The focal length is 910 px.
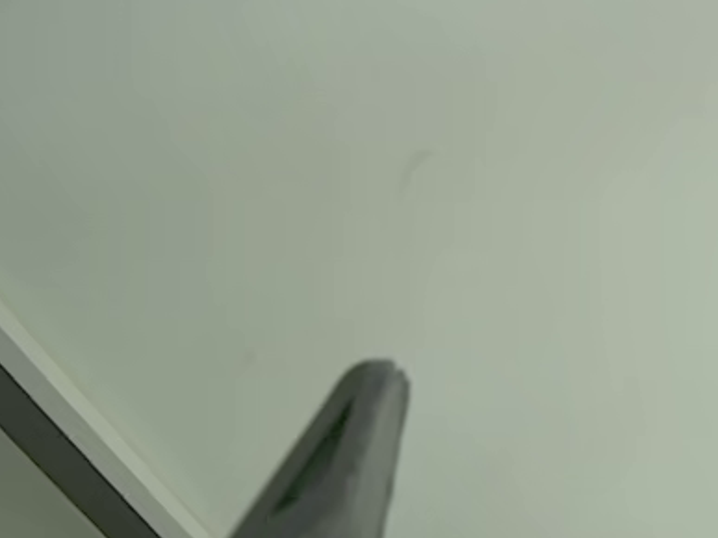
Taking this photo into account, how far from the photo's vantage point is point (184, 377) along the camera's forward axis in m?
0.684

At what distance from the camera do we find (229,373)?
674 mm

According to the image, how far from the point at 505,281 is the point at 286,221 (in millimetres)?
146

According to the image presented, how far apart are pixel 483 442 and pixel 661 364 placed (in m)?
0.145

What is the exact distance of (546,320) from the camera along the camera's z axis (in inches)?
23.75

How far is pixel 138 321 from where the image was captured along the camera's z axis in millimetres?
669

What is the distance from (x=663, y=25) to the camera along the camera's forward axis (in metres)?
0.504

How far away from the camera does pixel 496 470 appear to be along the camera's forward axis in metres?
0.669

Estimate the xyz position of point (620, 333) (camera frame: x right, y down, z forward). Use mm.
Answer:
(177, 43, 597)

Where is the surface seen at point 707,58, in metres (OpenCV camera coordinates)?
(0.201, -0.124, 0.505)

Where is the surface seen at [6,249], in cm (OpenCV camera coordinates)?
(-22.8, -1.2, 66.3)

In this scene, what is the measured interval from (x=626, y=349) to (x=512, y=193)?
138 millimetres

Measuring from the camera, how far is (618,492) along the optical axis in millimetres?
657

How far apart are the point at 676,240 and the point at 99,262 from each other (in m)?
0.382

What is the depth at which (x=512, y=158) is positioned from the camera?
1.833 feet

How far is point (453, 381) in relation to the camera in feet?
2.100
